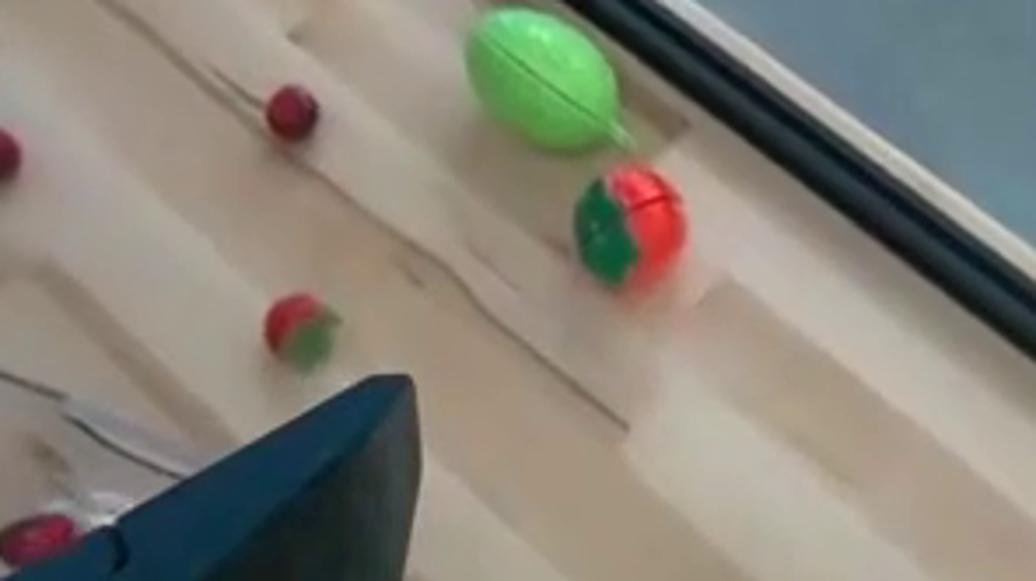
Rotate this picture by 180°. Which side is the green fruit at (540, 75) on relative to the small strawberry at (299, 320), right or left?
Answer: Left
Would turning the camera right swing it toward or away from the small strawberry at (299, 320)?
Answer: Away from
